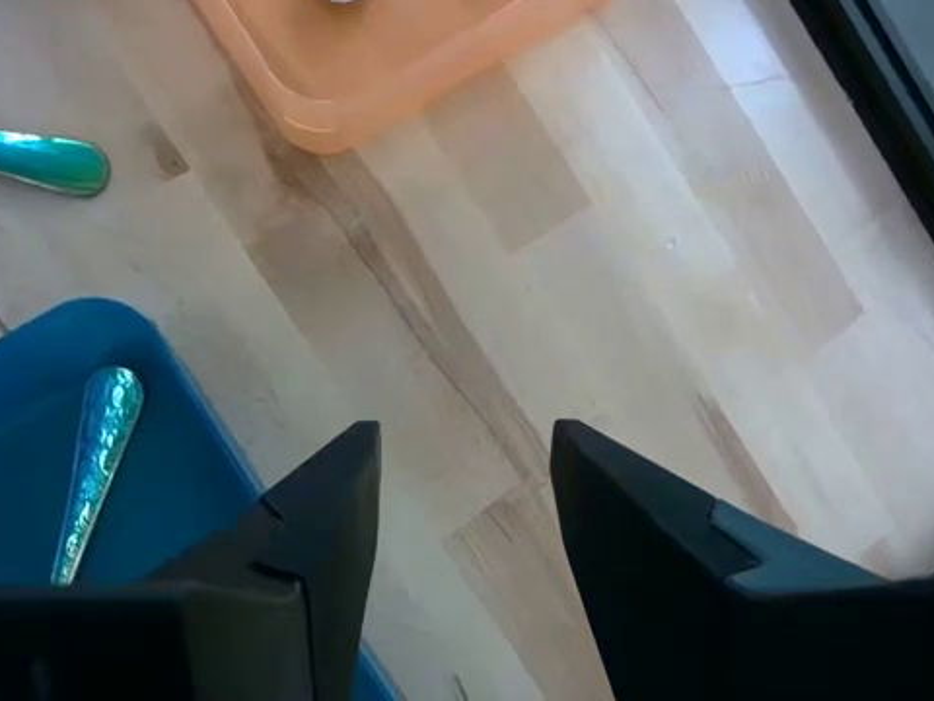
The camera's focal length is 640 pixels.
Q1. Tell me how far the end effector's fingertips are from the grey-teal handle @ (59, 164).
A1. The straight-line distance between the gripper tips and the grey-teal handle @ (59, 164) is 7.9 in.

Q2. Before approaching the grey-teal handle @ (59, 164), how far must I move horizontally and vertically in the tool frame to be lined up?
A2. To center the grey-teal handle @ (59, 164) on the tool axis, the gripper moves 5.5 in to the left and 1.5 in up.

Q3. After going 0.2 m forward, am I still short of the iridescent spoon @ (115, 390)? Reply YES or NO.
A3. NO

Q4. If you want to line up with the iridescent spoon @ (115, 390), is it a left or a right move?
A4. In the photo, the iridescent spoon @ (115, 390) is found to the left of the gripper.

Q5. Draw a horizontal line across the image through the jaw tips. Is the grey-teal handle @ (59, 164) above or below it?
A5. The grey-teal handle @ (59, 164) appears above the jaw tips in the image.

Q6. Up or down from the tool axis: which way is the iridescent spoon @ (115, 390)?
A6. For pointing at the iridescent spoon @ (115, 390), the required vertical shift in gripper coordinates is down.

